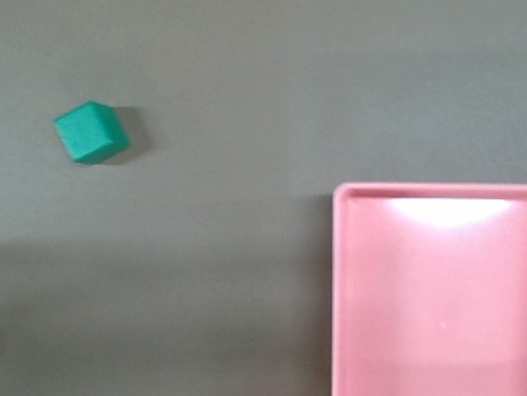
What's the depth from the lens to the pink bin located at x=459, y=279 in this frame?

61.6 cm

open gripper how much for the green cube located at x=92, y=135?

6.3 cm

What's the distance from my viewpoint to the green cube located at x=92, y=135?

57.7 cm

